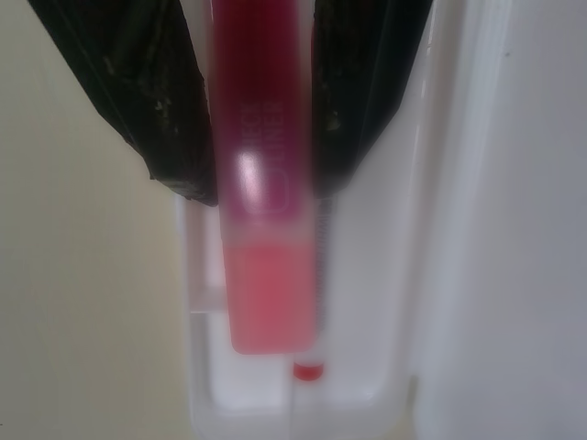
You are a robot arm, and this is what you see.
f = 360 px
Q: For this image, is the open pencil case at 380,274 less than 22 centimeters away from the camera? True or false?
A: True.
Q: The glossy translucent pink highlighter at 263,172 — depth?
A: 8.2 centimeters.
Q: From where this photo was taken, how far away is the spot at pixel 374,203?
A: 12.8 centimeters.
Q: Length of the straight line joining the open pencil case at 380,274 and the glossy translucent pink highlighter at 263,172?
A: 7.3 centimeters.
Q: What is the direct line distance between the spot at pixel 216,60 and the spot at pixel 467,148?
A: 8.7 centimeters.
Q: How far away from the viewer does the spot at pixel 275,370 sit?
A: 14.2 centimeters.
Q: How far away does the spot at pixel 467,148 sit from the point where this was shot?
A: 12.1 centimeters.
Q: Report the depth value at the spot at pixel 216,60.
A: 7.8 centimeters.
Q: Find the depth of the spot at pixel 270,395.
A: 14.6 centimeters.
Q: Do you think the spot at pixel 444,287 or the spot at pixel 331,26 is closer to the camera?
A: The spot at pixel 331,26.
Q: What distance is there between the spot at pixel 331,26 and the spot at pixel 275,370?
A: 12.4 centimeters.
